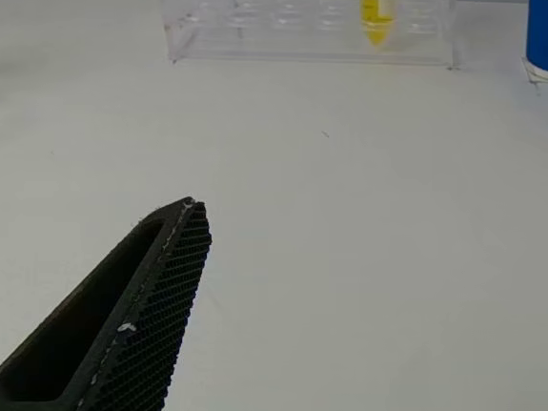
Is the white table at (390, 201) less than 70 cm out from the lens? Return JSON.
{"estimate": true}

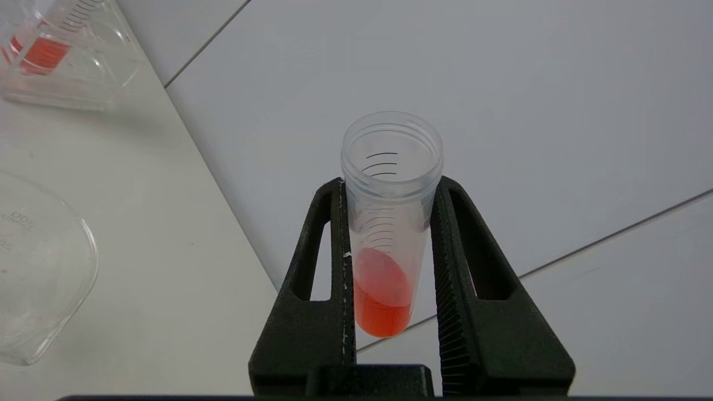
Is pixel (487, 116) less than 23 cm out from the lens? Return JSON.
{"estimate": false}

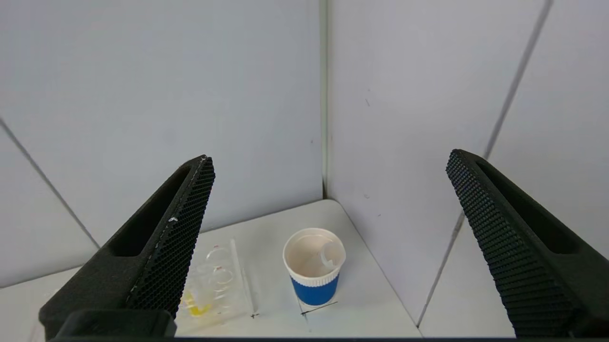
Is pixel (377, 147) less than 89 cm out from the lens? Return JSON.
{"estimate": true}

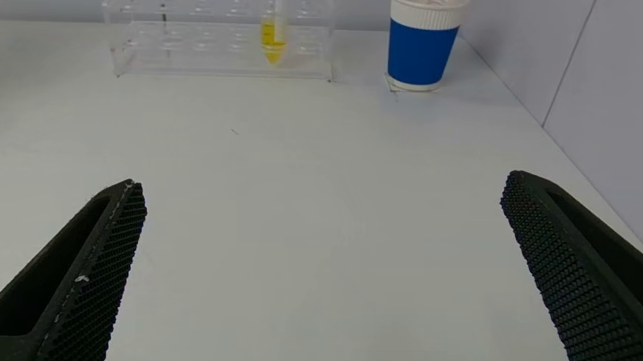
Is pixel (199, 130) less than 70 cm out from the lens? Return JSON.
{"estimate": true}

